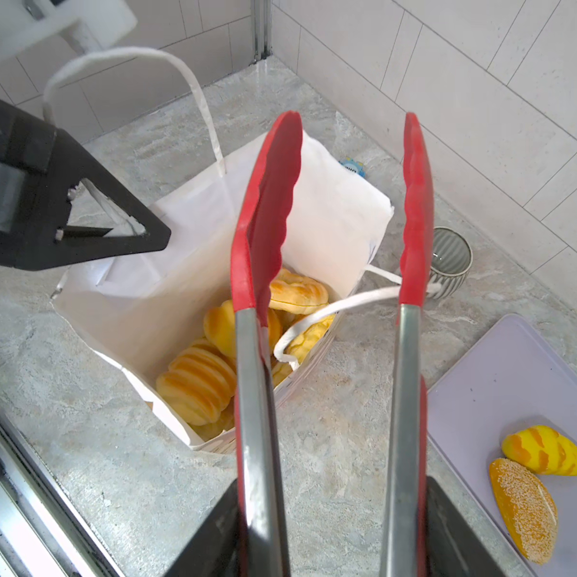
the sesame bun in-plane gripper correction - 23.7 cm to the right, then 29.0 cm down
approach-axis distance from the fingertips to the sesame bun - 18.8 cm
